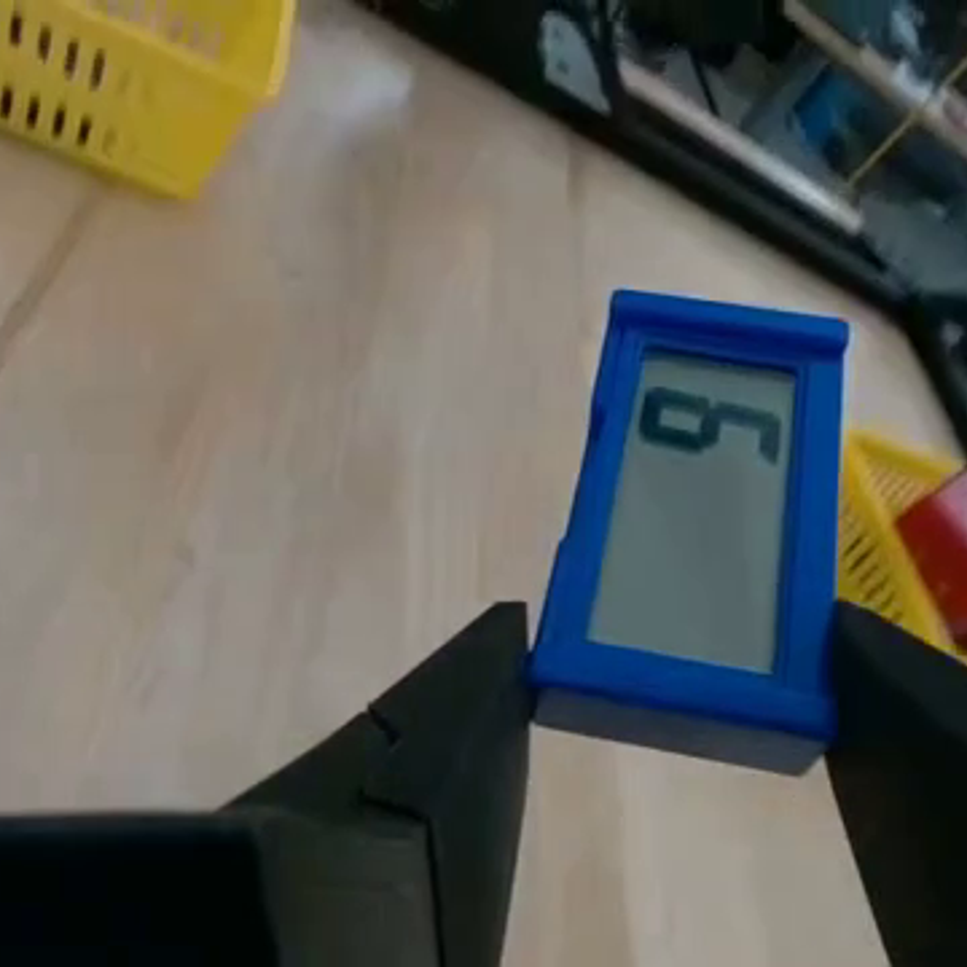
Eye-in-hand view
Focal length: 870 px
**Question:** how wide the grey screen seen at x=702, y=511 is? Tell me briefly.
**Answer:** That'd be about 0.8 inches.

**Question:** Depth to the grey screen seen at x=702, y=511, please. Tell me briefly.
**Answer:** Maybe 4.2 inches.

